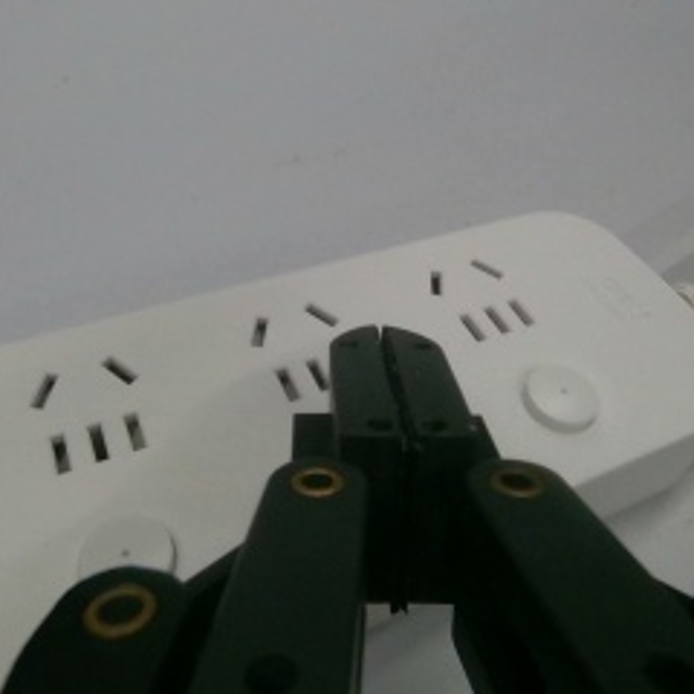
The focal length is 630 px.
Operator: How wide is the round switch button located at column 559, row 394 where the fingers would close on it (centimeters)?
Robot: ~1.5 cm
